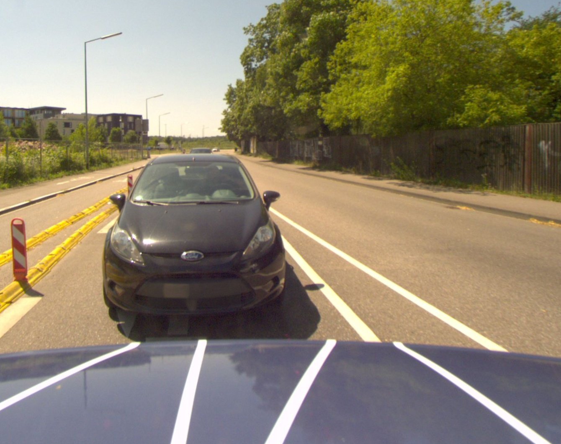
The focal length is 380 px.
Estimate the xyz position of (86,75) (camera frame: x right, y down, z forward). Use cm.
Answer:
(-1215, -899, 2102)

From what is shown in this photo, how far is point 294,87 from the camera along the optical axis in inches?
1065

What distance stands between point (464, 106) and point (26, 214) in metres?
14.1

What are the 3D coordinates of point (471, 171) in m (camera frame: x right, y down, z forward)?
(6.30, -1.88, 14.53)

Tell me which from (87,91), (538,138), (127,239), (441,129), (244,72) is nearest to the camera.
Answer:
(127,239)

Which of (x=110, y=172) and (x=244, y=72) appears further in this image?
(x=244, y=72)

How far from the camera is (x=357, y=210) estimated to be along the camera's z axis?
35.8 ft

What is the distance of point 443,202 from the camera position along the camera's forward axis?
12.1 meters

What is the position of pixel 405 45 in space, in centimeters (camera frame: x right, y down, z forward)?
(445, -646, 1415)

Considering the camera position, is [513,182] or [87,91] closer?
[513,182]

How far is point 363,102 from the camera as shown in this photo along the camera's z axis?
47.8 feet

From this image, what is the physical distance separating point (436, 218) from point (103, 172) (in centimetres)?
2062

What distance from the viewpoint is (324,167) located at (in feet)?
81.9

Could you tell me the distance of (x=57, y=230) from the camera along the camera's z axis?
730 centimetres

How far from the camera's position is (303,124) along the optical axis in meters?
28.3

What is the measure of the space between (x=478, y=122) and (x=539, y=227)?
5974mm

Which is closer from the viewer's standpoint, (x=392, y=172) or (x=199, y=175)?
(x=199, y=175)

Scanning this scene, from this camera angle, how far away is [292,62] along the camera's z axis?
959 inches

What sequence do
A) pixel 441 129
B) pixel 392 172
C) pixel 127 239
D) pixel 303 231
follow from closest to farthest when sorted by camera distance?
1. pixel 127 239
2. pixel 303 231
3. pixel 441 129
4. pixel 392 172

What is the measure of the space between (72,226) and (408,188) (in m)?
11.8

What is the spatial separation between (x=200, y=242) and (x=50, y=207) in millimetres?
9080

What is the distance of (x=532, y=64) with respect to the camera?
14990mm

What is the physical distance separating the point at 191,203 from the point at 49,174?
15602mm
